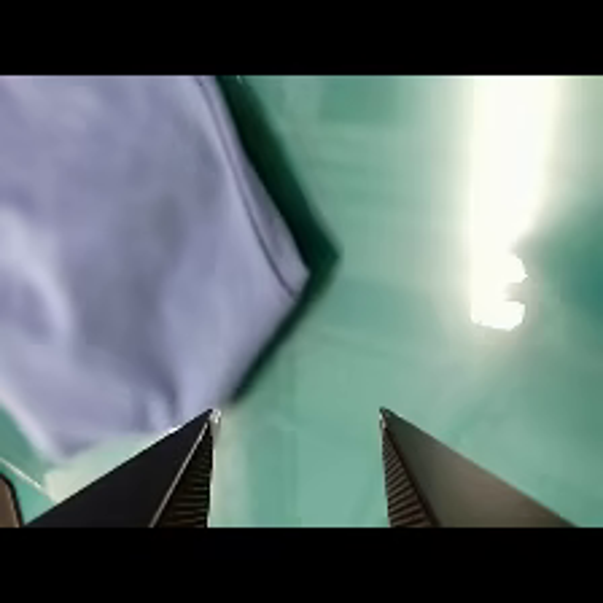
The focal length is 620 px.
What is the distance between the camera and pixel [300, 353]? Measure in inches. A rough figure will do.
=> The camera is 10 in from pixel [300, 353].
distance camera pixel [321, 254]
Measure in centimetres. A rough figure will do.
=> Roughly 23 cm.
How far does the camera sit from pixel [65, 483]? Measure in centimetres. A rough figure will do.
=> Estimated at 47 cm.
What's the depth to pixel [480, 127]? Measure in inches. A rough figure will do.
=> 7 in.
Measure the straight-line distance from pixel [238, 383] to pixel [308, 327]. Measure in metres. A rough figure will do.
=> Close to 0.06 m.
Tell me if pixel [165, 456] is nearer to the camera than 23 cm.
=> yes
